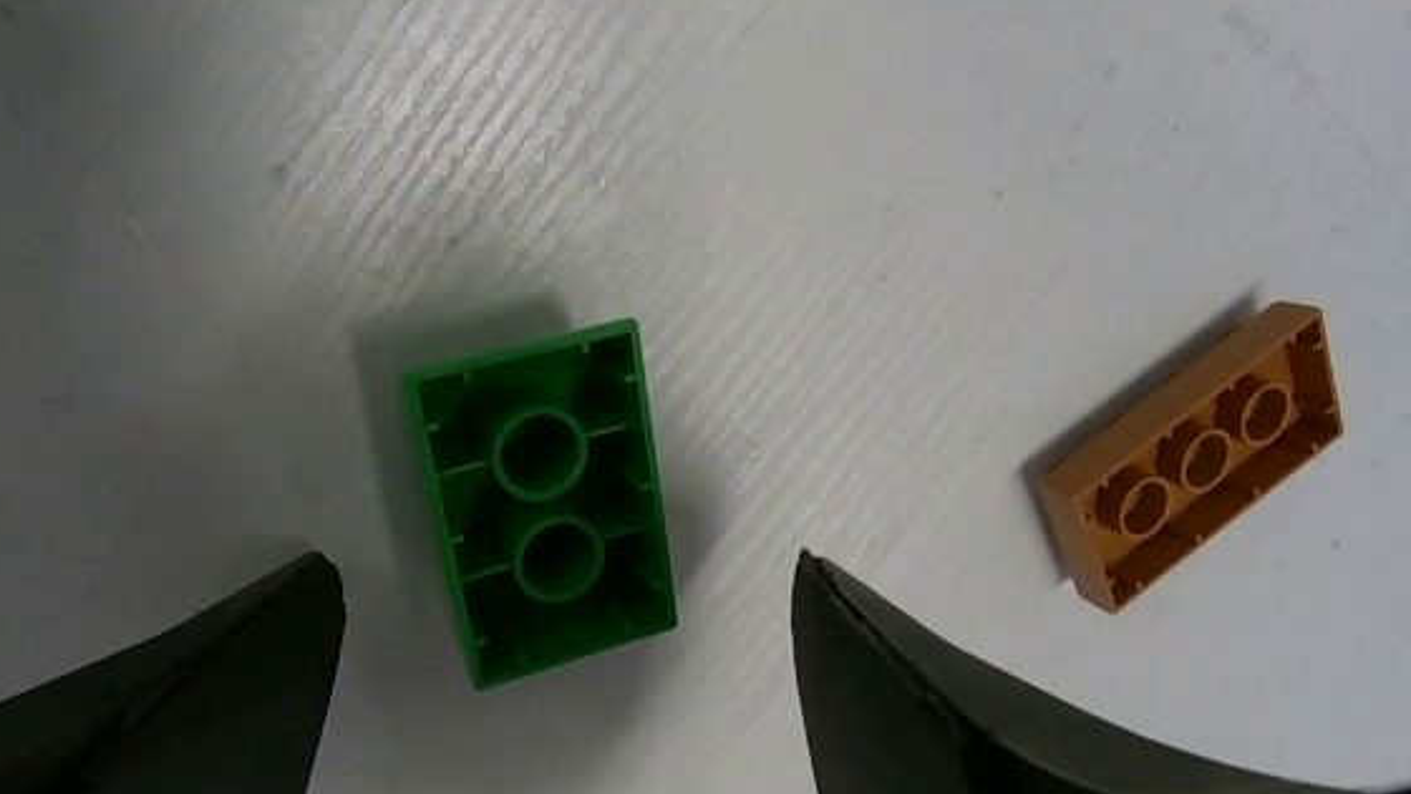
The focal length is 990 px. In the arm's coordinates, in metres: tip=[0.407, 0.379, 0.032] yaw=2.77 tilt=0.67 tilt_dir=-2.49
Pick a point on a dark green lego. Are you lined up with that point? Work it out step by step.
Dark green lego: pixel (542, 505)
Going straight down, the gripper lands at: (563, 578)
Gap right in the picture ≈ -0.005 m
Gap up in the picture ≈ 0.014 m
Picture right, in the arm's axes = (cos(yaw), sin(yaw)) = (cos(2.77), sin(2.77)) = (-0.932, 0.363)
Picture up, in the arm's axes = (-sin(yaw), cos(yaw)) = (-0.363, -0.932)
Move = gap right × picture right + gap up × picture up = -0.005 × (-0.932, 0.363) + 0.014 × (-0.363, -0.932) = (0.000, -0.015) m
New position = tip + move = (0.407, 0.379) + (0.000, -0.015) = (0.407, 0.364) m
Length of the move = √(0.000² + (-0.015)²) = 0.015 m
Lined up (within 0.02 m)? 0.015 < 0.02, so yes
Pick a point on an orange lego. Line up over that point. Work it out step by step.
Orange lego: pixel (1193, 454)
Going straight down, the gripper lands at: (563, 578)
Gap right in the picture ≈ 0.136 m
Gap up in the picture ≈ 0.004 m
Picture right, in the arm's axes = (cos(yaw), sin(yaw)) = (cos(2.77), sin(2.77)) = (-0.932, 0.363)
Picture up, in the arm's axes = (-sin(yaw), cos(yaw)) = (-0.363, -0.932)
Move = gap right × picture right + gap up × picture up = 0.136 × (-0.932, 0.363) + 0.004 × (-0.363, -0.932) = (-0.128, 0.046) m
New position = tip + move = (0.407, 0.379) + (-0.128, 0.046) = (0.279, 0.425) m
Length of the move = √((-0.128)² + 0.046²) = 0.136 m
Lined up to begin with (within 0.02 m)? 0.136 ≥ 0.02, so no
